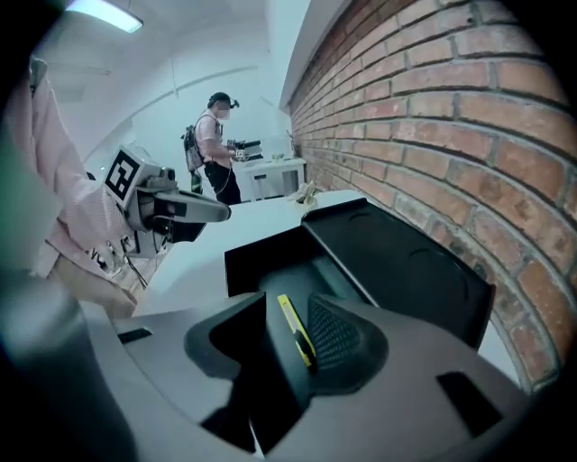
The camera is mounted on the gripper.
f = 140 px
depth to the knife (millimeters): 136
